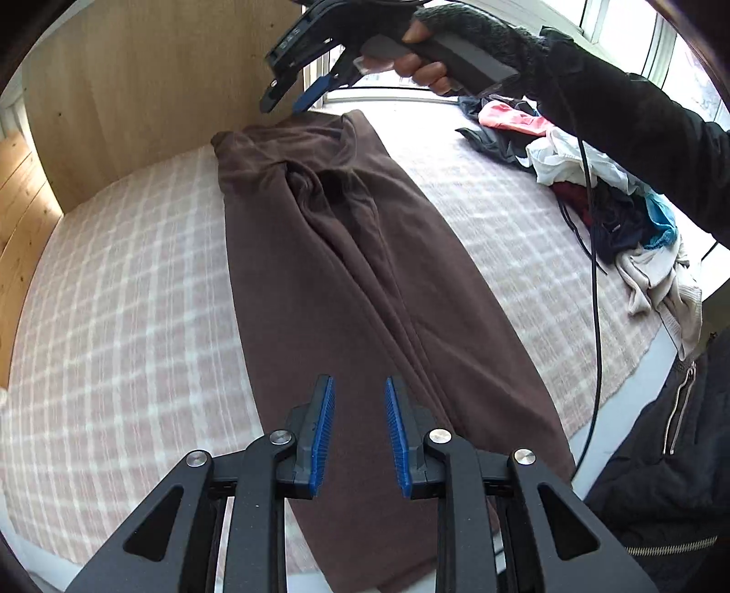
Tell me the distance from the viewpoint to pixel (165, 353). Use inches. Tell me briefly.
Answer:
From where the picture was taken, pixel (165, 353) is about 8.9 inches away.
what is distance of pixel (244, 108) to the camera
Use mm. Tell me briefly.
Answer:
Pixel (244, 108) appears at a camera distance of 388 millimeters.
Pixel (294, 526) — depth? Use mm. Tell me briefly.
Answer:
In this image, the depth of pixel (294, 526) is roughly 162 millimeters.
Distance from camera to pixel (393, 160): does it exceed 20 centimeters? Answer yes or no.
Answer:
Yes
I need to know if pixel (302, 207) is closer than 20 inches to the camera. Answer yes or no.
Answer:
Yes
